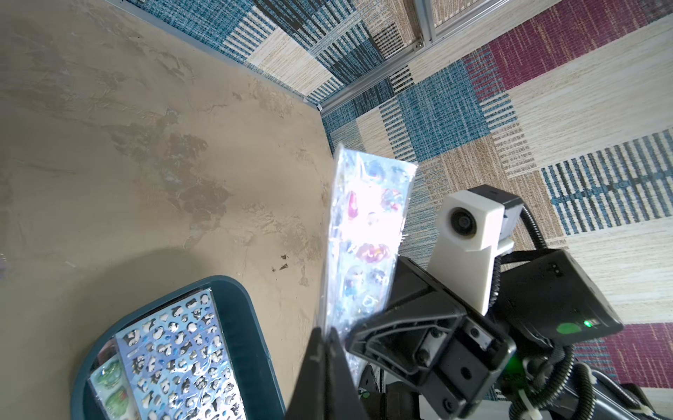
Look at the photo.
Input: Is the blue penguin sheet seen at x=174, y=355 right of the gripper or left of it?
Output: left
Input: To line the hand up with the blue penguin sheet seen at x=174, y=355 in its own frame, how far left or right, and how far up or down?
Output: left 154 mm, down 149 mm
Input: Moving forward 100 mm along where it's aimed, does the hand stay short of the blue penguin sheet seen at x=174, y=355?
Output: no
